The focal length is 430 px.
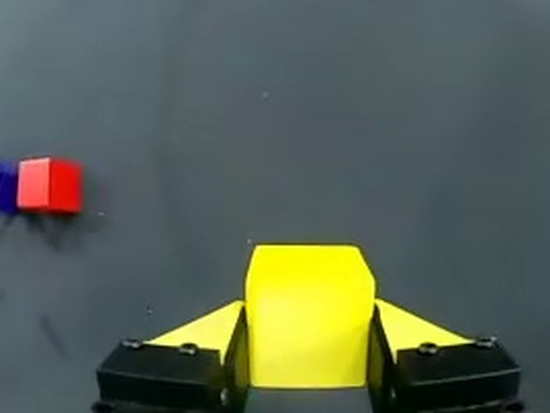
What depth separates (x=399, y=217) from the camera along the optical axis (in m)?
0.21

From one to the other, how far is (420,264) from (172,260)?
0.437ft

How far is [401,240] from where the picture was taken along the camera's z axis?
0.20 m

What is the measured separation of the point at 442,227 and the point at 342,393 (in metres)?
0.10

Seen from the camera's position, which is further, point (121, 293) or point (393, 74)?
point (121, 293)

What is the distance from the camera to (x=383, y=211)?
0.21 metres

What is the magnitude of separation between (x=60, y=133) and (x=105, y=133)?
4.3cm

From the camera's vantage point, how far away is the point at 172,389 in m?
0.07

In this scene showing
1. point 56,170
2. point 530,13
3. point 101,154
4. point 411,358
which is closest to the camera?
point 411,358

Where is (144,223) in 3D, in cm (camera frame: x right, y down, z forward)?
(-7.7, 1.2, 24.6)

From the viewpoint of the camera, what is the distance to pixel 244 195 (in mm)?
230

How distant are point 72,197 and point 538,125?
274 mm

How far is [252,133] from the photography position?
0.23m

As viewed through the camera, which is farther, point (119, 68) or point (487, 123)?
point (119, 68)

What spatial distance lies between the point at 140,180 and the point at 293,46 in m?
0.12

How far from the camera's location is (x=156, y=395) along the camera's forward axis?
0.07 m

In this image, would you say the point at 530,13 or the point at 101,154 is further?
the point at 101,154

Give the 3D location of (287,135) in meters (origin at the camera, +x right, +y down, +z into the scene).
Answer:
(0.006, -0.037, 0.226)

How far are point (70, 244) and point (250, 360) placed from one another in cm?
20.1

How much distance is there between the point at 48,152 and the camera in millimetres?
274

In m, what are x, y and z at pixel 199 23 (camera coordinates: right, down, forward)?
(-0.049, -0.113, 0.249)

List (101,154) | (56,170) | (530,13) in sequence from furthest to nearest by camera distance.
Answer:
(101,154) > (56,170) > (530,13)

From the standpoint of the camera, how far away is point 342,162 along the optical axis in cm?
21.7
